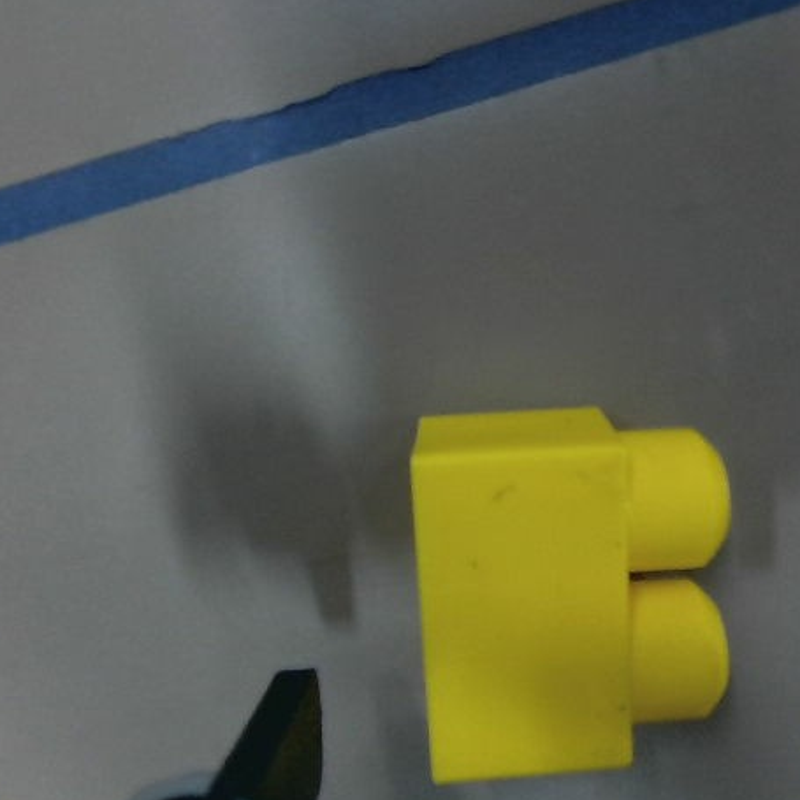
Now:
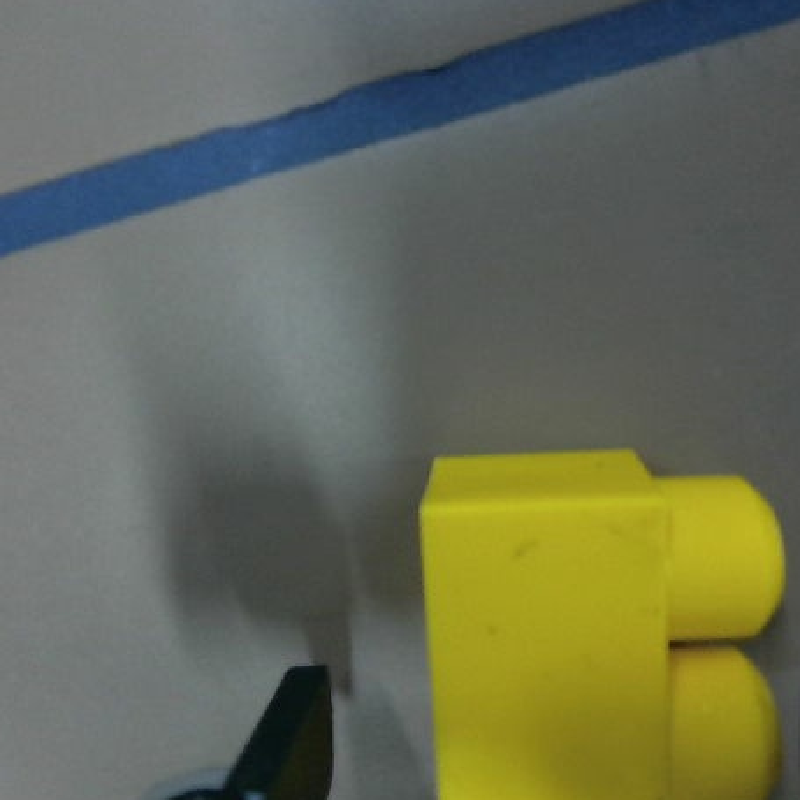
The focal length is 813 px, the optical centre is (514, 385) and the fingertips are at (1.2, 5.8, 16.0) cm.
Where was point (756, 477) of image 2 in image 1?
[707, 428]
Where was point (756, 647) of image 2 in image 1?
[705, 575]
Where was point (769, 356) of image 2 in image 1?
[718, 321]
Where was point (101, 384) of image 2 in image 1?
[108, 351]
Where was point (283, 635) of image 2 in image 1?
[287, 576]
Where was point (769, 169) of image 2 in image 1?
[718, 152]
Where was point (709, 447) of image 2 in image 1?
[665, 402]
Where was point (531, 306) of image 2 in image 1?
[506, 278]
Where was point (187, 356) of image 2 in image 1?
[190, 326]
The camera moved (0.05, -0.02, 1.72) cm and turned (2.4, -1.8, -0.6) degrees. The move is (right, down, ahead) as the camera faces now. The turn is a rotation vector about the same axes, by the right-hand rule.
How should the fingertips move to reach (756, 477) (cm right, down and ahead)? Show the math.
Same point in image 1: (707, 428)
Lens distortion: small
Without the rotation = (707, 428) rotated by (-2.4, 1.8, 0.6) degrees = (734, 465)
Shift in x = 734 - 756 = -22 px
Pixels from centre = 734 - 514 = 220 px
Depth = (focal length * move right - pixels from centre * move ahead) / shift = (813 * 0.05 - 220 * 1.72) / (-22) = (40.65 - 378.4) / (-22) = -337.75 / (-22) = 15.4 cm
Right of the camera = (x - centre x) * depth / focal length = (756 - 514) * 15.4 / 813 = 4.6 cm
Down from the camera = (y - centre y) * depth / focal length = (477 - 385) * 15.4 / 813 = 1.7 cm
Offset = (right, down, depth) - fingertips = (4.6, 1.7, 15.4) - (1.2, 5.8, 16.0) = (3.4, -4.1, -0.6) cm
If I closed now, would that point be between the fingertips? no
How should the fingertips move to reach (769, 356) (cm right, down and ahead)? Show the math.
Same point in image 1: (718, 321)
Lens distortion: small
Without the rotation = (718, 321) rotated by (-2.4, 1.8, 0.6) degrees = (745, 357)
Shift in x = 745 - 769 = -24 px
Pixels from centre = 745 - 514 = 231 px
Depth = (focal length * move right - pixels from centre * move ahead) / shift = (813 * 0.05 - 231 * 1.72) / (-24) = (40.65 - 397.32) / (-24) = -356.67 / (-24) = 14.9 cm
Right of the camera = (x - centre x) * depth / focal length = (769 - 514) * 14.9 / 813 = 4.7 cm
Down from the camera = (y - centre y) * depth / focal length = (356 - 385) * 14.9 / 813 = -0.5 cm
Offset = (right, down, depth) - fingertips = (4.7, -0.5, 14.9) - (1.2, 5.8, 16.0) = (3.5, -6.3, -1.1) cm
If I closed now, would that point be between the fingertips? no
